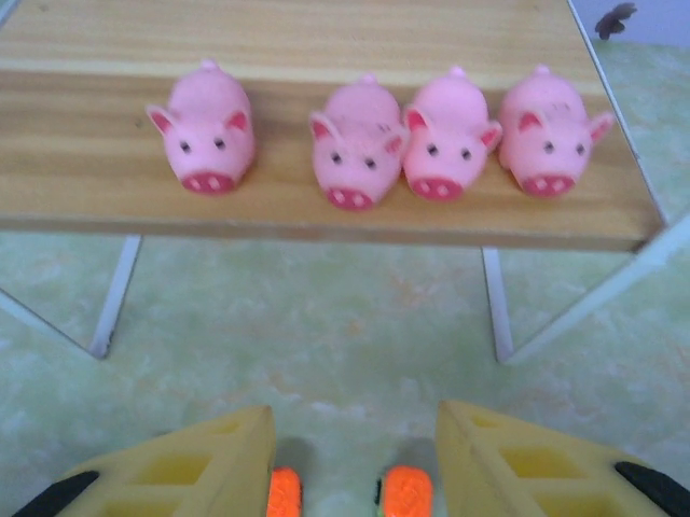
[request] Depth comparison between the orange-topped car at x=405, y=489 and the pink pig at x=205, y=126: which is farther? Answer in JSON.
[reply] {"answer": "orange-topped car"}
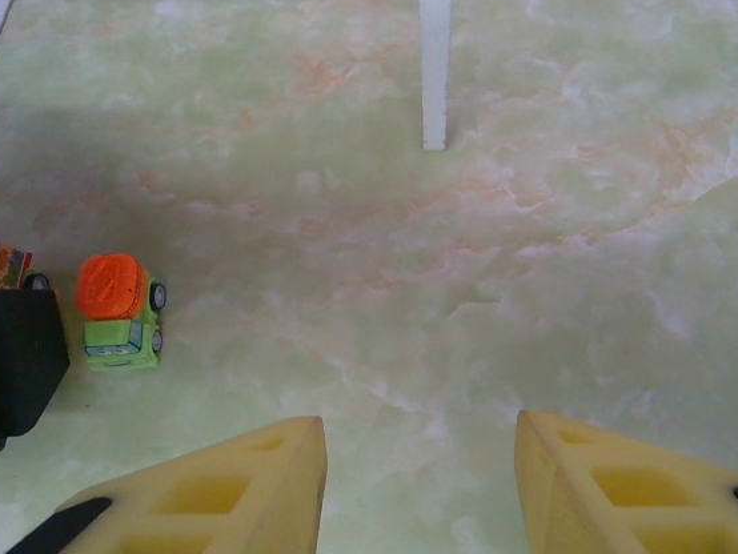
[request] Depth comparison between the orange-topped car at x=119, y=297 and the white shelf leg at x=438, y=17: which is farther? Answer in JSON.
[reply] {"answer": "orange-topped car"}
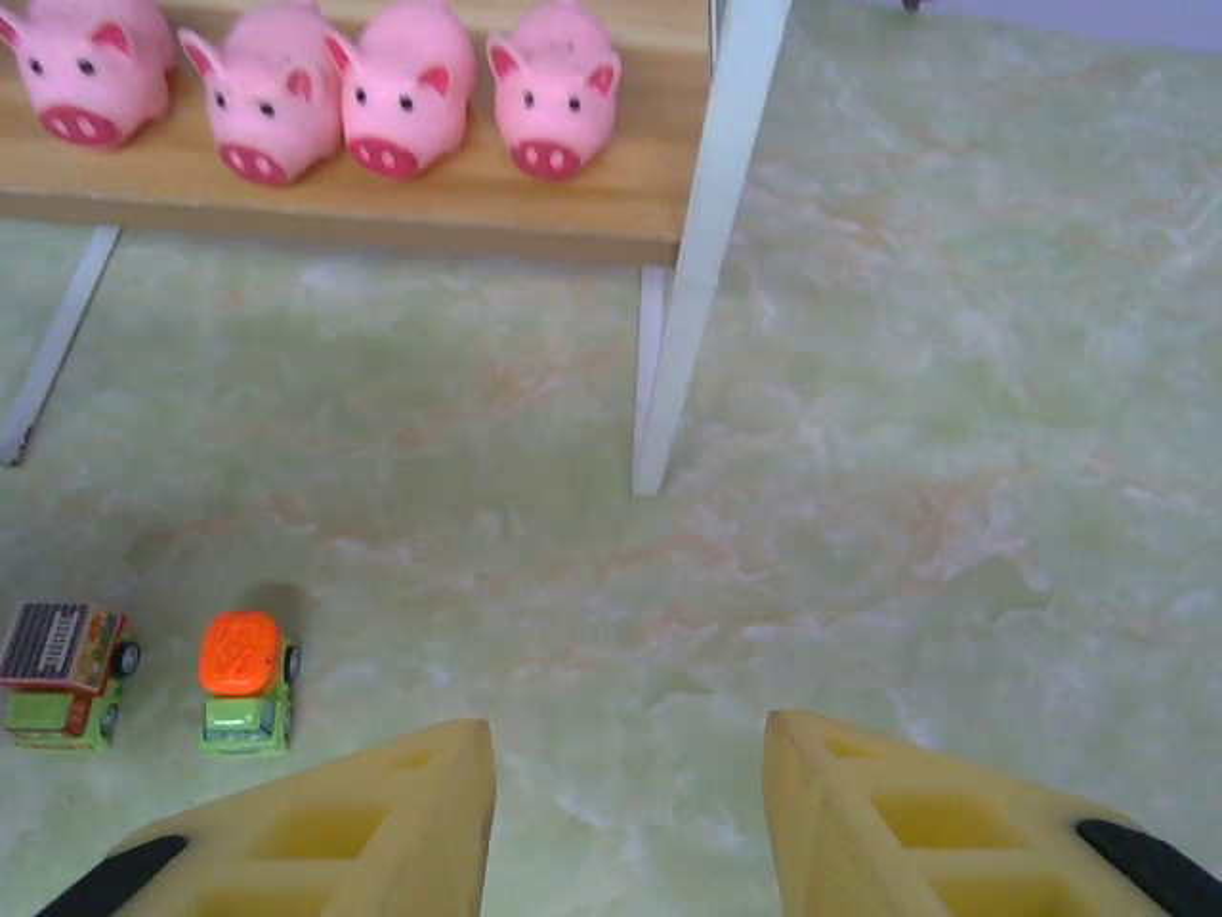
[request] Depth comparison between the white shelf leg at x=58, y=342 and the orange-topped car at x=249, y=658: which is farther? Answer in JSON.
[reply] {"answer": "white shelf leg"}
